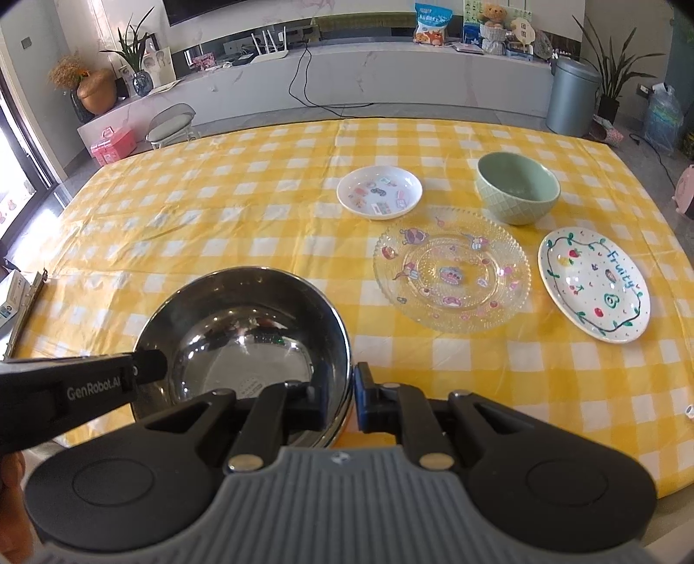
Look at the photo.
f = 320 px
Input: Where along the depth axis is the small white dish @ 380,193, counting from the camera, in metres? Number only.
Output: 0.377
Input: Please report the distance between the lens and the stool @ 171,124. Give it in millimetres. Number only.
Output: 1303
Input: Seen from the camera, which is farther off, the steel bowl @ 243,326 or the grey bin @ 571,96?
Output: grey bin
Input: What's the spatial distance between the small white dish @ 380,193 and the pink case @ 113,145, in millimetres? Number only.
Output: 2072
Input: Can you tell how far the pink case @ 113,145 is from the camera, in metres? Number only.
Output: 1.543
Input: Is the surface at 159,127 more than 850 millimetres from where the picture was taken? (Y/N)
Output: Y
